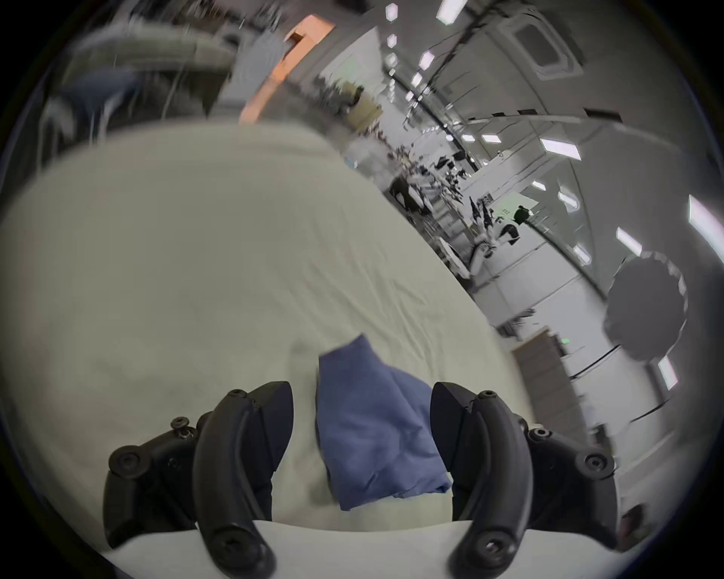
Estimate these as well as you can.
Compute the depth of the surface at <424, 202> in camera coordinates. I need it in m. Looking through the camera, the surface at <424, 202> is about 4.59 meters away.
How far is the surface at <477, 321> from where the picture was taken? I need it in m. Measured from the camera, the surface at <477, 321> is 1.04 meters away.
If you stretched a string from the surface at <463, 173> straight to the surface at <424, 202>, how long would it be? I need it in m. The Euclidean distance from the surface at <463, 173> to the surface at <424, 202> measures 1.29 meters.
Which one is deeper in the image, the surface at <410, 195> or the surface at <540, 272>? Of the surface at <540, 272> and the surface at <410, 195>, the one farther from the camera is the surface at <410, 195>.
